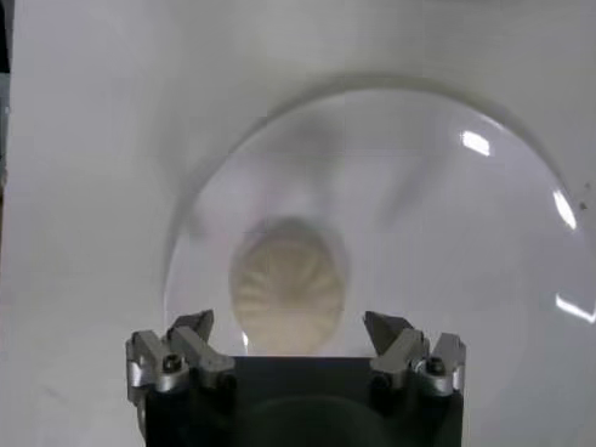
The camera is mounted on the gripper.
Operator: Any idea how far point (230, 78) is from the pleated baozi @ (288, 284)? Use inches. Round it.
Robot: 6 in.
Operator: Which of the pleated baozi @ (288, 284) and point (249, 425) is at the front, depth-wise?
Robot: Point (249, 425).
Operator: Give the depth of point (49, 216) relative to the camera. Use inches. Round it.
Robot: 11 in.
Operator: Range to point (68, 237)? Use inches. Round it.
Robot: 11 in.
